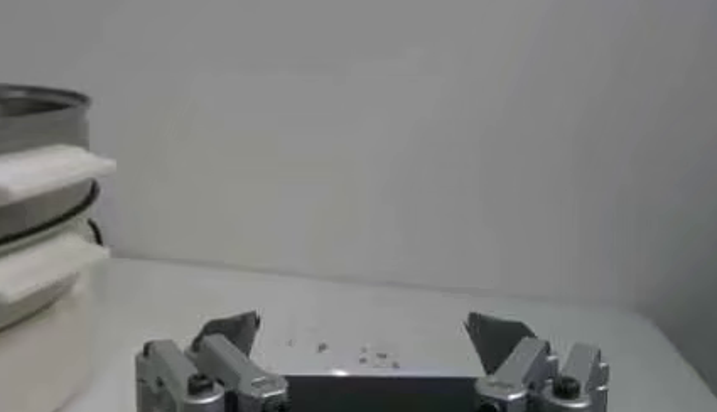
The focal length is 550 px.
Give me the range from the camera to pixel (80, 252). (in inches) I'd estimate 14.0 in.
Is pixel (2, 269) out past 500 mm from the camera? no
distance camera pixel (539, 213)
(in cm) 58.2 cm from the camera.
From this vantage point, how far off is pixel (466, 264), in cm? Close to 61.3 cm.
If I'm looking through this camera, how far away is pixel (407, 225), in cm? About 61.2 cm from the camera.
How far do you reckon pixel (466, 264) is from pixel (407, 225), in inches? Approximately 3.0 in.
